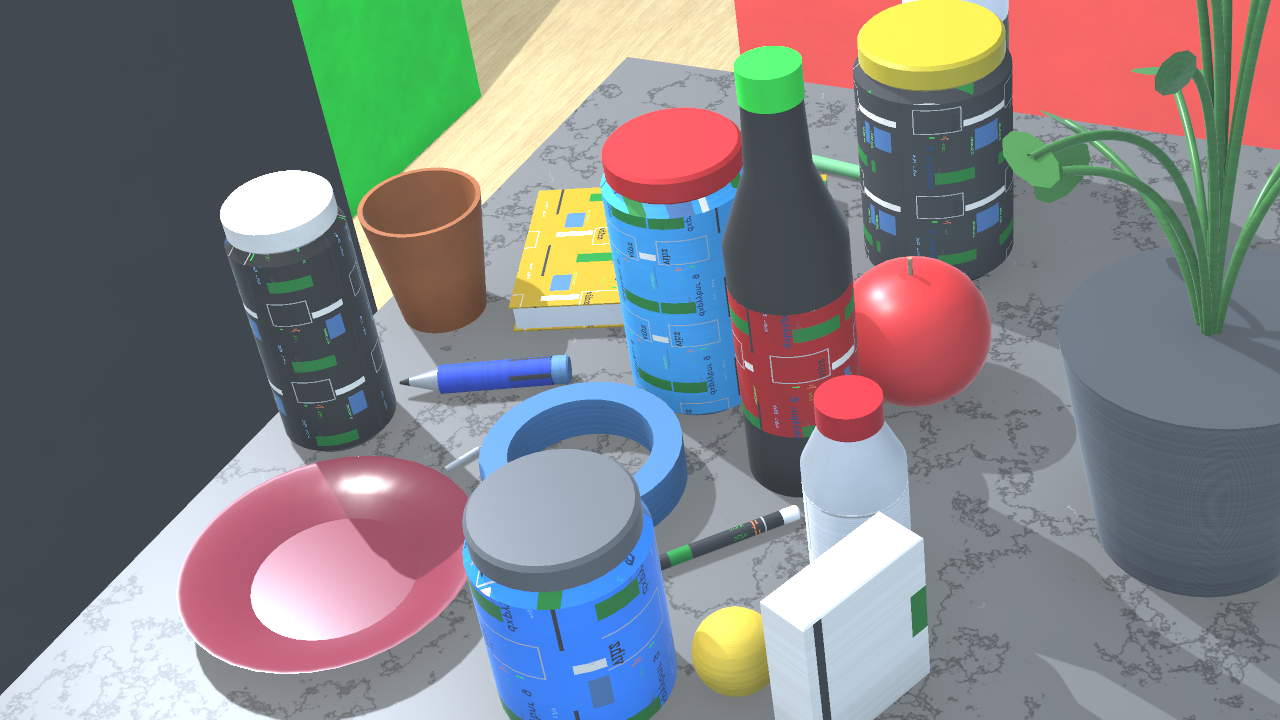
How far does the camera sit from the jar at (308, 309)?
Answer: About 922 millimeters
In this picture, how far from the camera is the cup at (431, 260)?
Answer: About 1020 millimeters
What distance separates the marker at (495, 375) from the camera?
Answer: About 1000 millimeters
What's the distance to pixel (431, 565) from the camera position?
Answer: About 894 millimeters
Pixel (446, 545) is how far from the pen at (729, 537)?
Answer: About 141 millimeters
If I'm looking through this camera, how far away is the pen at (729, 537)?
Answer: About 884 millimeters
